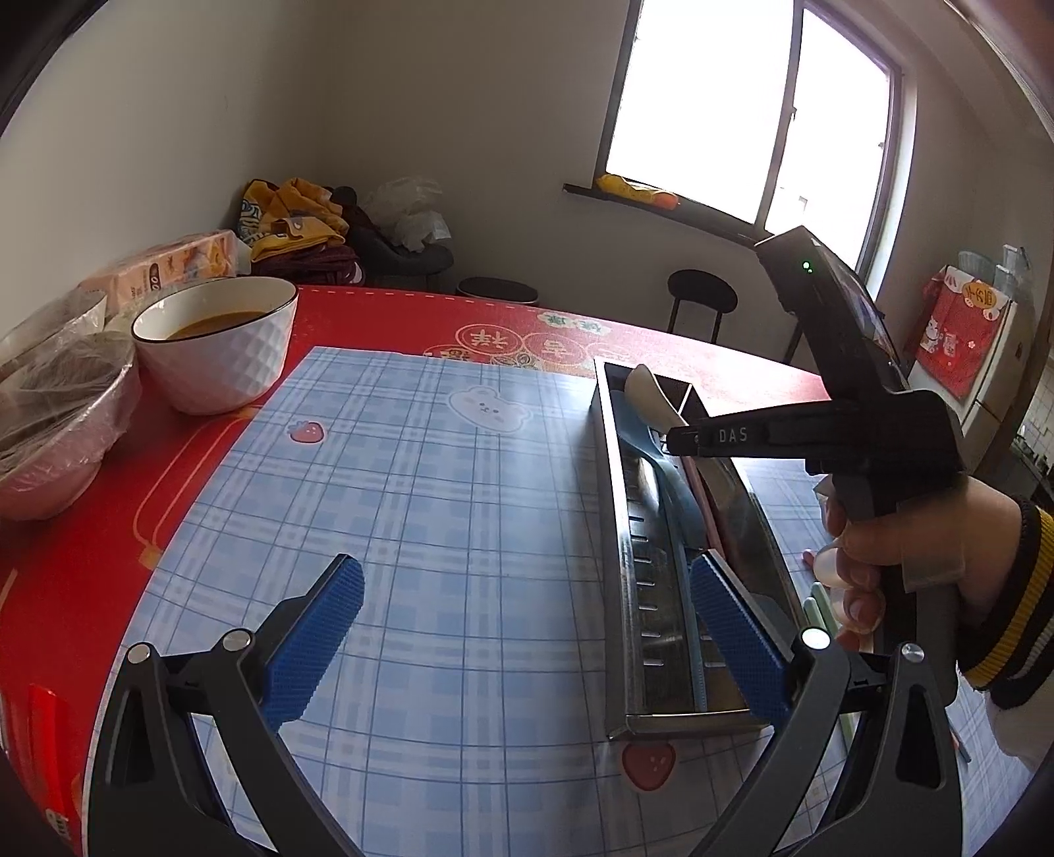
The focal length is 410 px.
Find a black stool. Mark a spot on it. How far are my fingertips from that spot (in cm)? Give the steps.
Where the fingertips would meet: at (523, 544), depth ~ 13.1 cm
Black stool: at (473, 287), depth ~ 106.2 cm
Forward = object depth - fingertip depth = 106.2 - 13.1 = 93.1 cm
Right of the fingertips ~ -13.8 cm
Down from the fingertips ~ -45.3 cm
Total distance = sqrt(forward**2 + right**2 + down**2) = sqrt(93.1**2 + (-13.8)**2 + (-45.3)**2) = 104.5 cm
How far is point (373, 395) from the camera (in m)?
0.299
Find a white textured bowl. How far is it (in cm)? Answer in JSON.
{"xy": [210, 373], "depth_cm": 20.9}
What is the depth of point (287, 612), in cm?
7.4
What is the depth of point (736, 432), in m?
0.149
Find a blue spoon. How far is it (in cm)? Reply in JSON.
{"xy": [631, 430], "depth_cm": 29.6}
